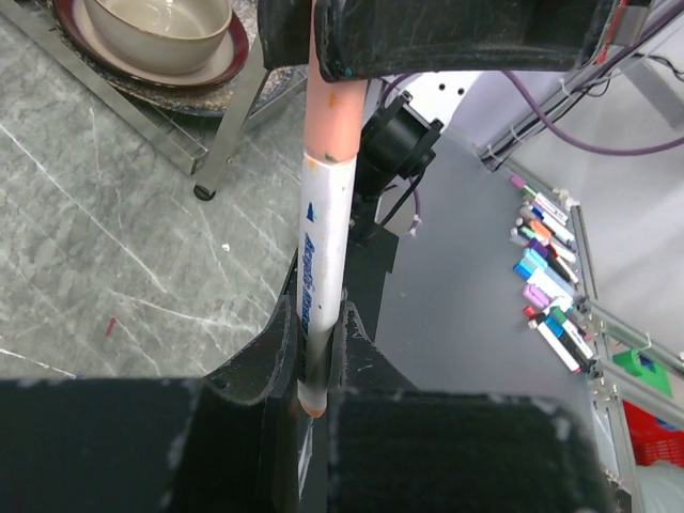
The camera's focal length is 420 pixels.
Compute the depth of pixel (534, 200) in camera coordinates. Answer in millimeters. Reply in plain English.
Looks like 818mm.
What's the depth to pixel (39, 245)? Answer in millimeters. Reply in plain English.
Pixel (39, 245) sits about 356mm away.
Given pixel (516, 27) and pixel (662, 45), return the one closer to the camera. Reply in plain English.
It's pixel (516, 27).
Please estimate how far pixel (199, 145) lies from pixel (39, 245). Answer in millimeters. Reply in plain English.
Estimated: 185mm.
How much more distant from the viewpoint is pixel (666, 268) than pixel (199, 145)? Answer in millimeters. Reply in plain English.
Close to 649mm.
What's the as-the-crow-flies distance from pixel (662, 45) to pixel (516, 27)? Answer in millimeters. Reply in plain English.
About 730mm.
